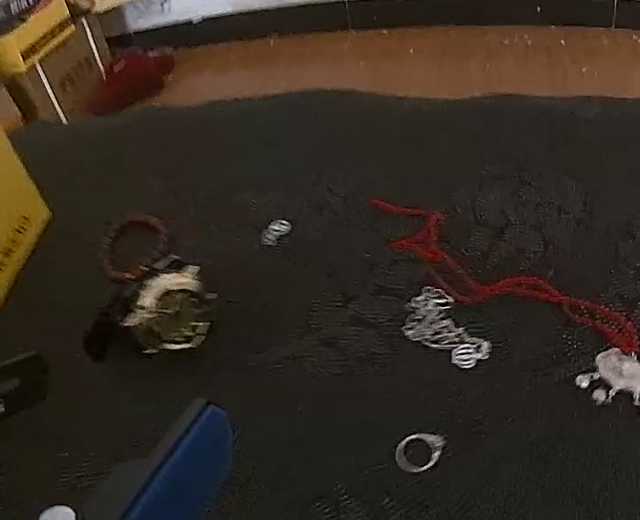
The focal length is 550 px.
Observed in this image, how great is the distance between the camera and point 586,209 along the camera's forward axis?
32.6 cm

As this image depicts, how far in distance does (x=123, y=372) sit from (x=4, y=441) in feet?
0.344

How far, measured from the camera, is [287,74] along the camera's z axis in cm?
147.2

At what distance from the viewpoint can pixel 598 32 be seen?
1334 millimetres

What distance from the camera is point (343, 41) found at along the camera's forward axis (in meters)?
1.544

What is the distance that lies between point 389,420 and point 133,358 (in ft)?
0.550

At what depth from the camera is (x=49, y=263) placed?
416 mm

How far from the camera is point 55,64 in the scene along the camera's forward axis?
1.393 meters

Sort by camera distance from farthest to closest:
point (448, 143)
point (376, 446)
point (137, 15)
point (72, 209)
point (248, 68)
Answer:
point (137, 15) → point (248, 68) → point (72, 209) → point (448, 143) → point (376, 446)

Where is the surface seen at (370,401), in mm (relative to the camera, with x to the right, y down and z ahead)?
(24, 72, 275)

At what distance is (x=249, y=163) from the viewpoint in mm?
438

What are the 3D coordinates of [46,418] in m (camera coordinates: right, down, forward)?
(-0.183, 0.099, 0.315)

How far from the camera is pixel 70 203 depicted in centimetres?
46.7

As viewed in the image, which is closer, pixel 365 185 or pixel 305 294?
pixel 305 294

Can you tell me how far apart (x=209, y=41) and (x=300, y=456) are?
170.9 cm

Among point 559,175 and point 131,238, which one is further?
point 131,238

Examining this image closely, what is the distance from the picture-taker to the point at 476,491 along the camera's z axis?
0.230 meters

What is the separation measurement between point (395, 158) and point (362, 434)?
0.215 meters

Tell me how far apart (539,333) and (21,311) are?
372 millimetres

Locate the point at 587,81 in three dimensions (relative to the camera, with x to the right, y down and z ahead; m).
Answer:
(0.640, -0.445, 1.182)

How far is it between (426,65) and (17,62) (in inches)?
44.15

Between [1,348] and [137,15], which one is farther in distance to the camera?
[137,15]

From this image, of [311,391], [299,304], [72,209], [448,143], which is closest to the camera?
[311,391]
